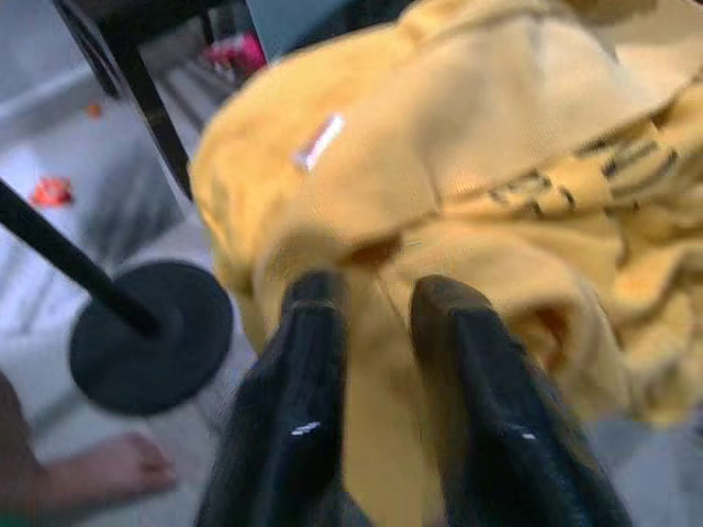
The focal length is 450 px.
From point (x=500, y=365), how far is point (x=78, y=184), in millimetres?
1147 millimetres
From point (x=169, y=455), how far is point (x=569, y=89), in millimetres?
789 millimetres
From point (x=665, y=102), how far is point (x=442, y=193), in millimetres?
115 millimetres
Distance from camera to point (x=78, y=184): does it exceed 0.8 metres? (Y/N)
Y.
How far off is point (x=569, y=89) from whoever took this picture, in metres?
It's about 0.184 metres away.
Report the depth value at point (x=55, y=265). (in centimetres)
Looks like 58.8 centimetres.
